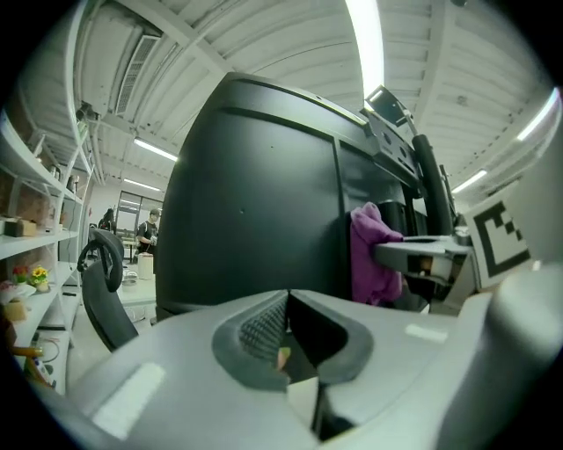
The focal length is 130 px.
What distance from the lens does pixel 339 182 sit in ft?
0.778

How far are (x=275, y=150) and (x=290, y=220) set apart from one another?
122 mm

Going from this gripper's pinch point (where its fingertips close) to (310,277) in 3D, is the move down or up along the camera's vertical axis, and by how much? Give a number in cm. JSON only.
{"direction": "down", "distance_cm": 2.5}

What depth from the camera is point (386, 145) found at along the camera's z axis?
183 millimetres

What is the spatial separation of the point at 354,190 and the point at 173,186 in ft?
1.028

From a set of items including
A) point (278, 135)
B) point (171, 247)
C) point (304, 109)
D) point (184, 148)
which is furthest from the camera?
point (304, 109)

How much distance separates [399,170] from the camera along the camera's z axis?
0.199 metres

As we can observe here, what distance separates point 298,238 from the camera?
0.196 m

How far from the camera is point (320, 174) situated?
0.228 m

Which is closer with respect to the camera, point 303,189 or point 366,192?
point 303,189

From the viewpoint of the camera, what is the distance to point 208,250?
156 mm

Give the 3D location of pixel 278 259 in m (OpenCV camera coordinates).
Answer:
(-0.008, 0.048, 0.181)

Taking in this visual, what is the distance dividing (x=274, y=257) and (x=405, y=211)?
33.3 centimetres

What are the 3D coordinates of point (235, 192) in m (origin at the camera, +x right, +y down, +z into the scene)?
(-0.069, -0.046, 0.179)

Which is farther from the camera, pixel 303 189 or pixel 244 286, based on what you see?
pixel 303 189

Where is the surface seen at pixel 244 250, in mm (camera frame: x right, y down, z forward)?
(-52, 33, 171)

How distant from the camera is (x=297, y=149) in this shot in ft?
0.732

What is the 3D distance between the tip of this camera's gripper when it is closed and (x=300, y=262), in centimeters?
8.2

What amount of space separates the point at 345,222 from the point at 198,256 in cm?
23.5

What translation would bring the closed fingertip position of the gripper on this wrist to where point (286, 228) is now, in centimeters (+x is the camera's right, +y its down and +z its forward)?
(-0.5, -4.9, 8.3)

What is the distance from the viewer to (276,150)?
0.210m

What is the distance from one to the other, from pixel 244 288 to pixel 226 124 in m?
0.267

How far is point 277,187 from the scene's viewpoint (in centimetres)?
19.9

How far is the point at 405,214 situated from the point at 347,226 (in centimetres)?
18.9

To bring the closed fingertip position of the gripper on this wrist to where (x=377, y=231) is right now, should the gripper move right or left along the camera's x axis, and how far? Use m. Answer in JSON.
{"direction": "right", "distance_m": 0.117}

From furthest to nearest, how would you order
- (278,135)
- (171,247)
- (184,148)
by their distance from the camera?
(278,135) > (184,148) > (171,247)

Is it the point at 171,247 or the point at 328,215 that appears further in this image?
the point at 328,215
